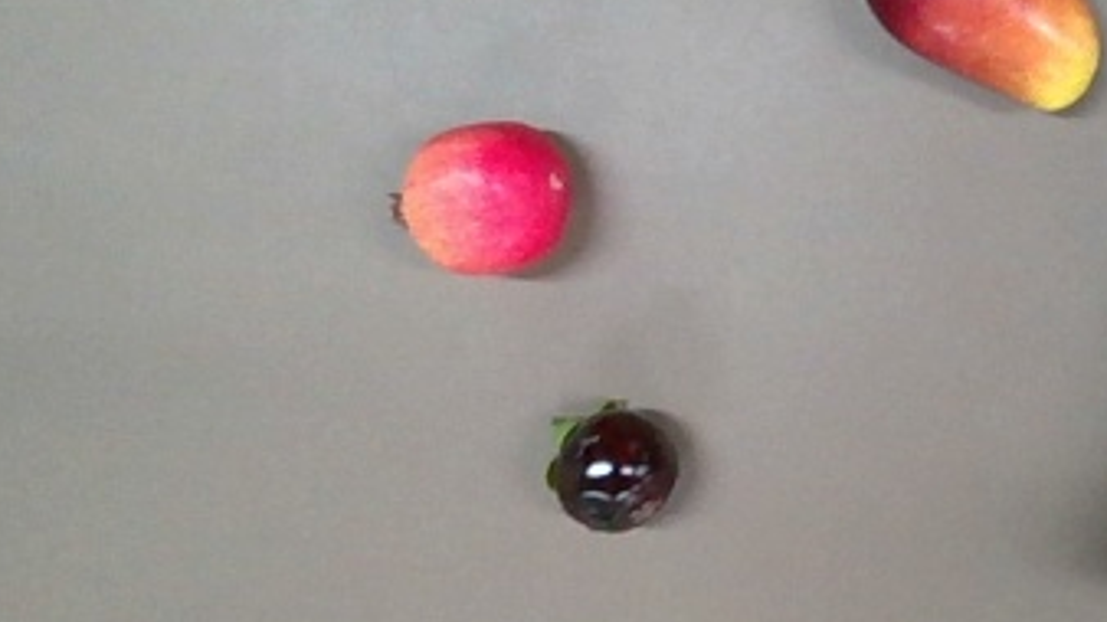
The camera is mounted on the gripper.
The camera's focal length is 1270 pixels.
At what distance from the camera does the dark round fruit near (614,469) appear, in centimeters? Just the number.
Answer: 60.7
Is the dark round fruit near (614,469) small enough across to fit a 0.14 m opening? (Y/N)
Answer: Y.
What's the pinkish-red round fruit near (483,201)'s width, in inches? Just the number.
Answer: 3.3
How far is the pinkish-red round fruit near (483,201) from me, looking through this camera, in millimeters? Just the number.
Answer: 582
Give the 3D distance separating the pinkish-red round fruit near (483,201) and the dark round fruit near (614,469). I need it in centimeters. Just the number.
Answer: 14.1
